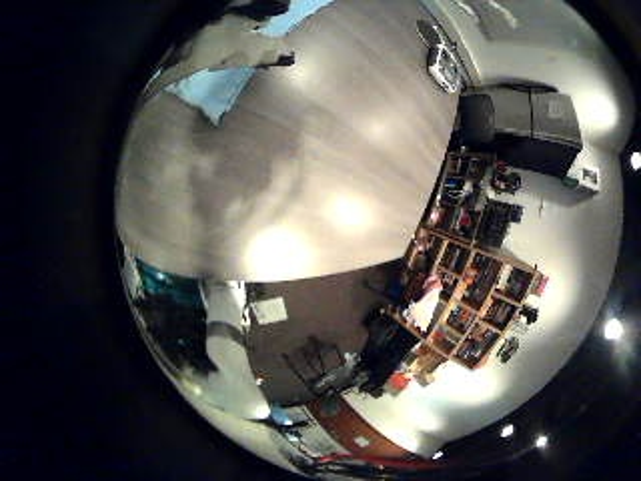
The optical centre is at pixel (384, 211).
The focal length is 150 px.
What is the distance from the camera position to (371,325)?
5.458 feet

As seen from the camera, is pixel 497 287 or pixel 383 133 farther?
pixel 497 287

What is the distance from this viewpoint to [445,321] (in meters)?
1.59

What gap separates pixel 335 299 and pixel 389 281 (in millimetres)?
812

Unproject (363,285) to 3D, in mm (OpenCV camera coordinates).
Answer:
(-239, 842, 1601)

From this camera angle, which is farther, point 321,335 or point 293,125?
point 321,335

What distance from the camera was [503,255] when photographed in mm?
1544

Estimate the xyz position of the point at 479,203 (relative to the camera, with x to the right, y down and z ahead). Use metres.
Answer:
(1.334, -0.117, 1.888)

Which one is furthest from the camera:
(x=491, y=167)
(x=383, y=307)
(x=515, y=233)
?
(x=383, y=307)

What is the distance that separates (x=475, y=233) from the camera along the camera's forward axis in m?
1.62

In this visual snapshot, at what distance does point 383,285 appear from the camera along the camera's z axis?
1.87m

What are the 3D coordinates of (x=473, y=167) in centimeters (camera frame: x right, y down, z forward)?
(124.1, -61.8, 185.6)

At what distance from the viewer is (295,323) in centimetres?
110.1

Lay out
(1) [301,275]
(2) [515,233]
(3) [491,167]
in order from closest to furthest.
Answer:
1. (1) [301,275]
2. (2) [515,233]
3. (3) [491,167]

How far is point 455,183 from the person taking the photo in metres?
2.01

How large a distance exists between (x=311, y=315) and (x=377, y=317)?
3.344 ft

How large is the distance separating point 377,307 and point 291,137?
7.453ft

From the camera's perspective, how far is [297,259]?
0.29 meters

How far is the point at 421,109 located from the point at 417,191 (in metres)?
0.28

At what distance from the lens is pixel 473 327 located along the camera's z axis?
1392 millimetres

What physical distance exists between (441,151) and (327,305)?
163.8cm

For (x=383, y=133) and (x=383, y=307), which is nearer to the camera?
(x=383, y=133)

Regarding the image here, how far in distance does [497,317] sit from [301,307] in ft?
6.90
